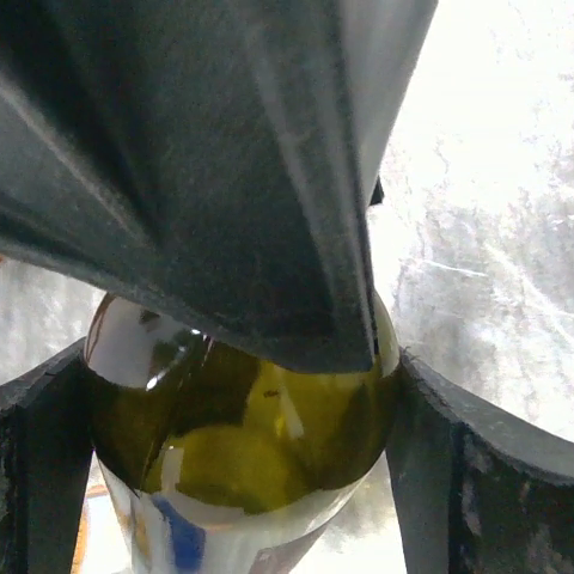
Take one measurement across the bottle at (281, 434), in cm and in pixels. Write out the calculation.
Physical size ≈ 6.5 cm
Edge pixels: (91, 434), (386, 434)
Apparent size = 386 - 91 = 295 px
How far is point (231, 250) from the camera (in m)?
0.059
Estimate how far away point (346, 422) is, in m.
0.104
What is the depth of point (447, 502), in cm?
9.0
